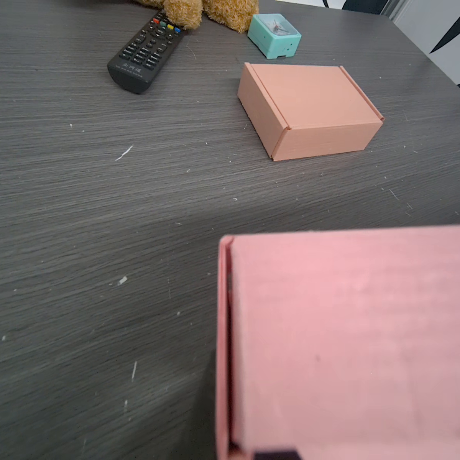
the box near (x=312, y=114) major axis length (centimeters):
16.9
distance the box near (x=312, y=114) to the black remote near (x=136, y=64) (centimeters):
19.7
the box near (x=312, y=114) depth (from camera) (centimeters):
28.0
